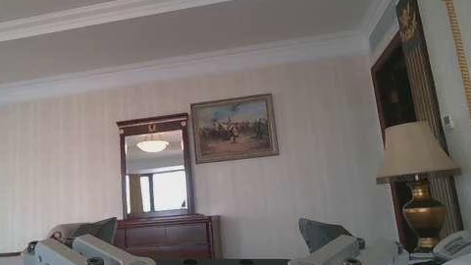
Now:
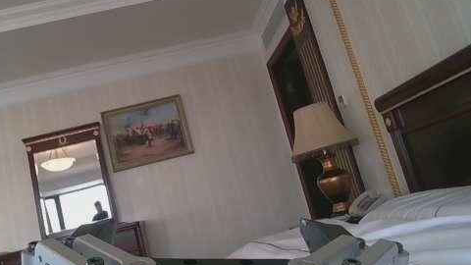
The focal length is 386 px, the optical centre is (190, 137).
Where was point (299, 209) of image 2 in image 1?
[387, 233]
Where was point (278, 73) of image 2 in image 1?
[382, 80]
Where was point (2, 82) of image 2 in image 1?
[106, 68]
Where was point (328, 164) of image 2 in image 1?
[418, 192]
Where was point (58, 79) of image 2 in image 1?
[155, 68]
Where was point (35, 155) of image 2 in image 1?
[127, 138]
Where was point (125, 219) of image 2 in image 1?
[201, 211]
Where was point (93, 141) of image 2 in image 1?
[180, 131]
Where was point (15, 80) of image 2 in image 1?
[117, 67]
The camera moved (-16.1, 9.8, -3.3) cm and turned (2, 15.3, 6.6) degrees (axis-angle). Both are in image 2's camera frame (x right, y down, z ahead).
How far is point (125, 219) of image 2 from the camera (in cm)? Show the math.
Same point in image 1: (201, 211)
Lens distortion: small
With the camera's turn undone = (201, 211) rotated by (-2, -15.3, -6.6) degrees = (106, 231)
Disparity in x = 106 − 125 = -19 px
Pixels from centre = 106 − 190 = -84 px
Depth = (focal length × move right − pixels from centre × move ahead) ÷ disparity = (386 × (-16.1) − (-84) × (-3.3)) ÷ (-19) = (-6214.6 − 277.2) ÷ (-19) = -6491.8 ÷ (-19) = 341.7 cm
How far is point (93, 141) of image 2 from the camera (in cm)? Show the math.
Same point in image 1: (180, 131)
Lens distortion: small
With the camera's turn undone = (180, 131) rotated by (-2, -15.3, -6.6) degrees = (74, 152)
Disparity in x = 74 − 93 = -19 px
Pixels from centre = 74 − 190 = -116 px
Depth = (focal length × move right − pixels from centre × move ahead) ÷ disparity = (386 × (-16.1) − (-116) × (-3.3)) ÷ (-19) = (-6214.6 − 382.8) ÷ (-19) = -6597.4 ÷ (-19) = 347.2 cm
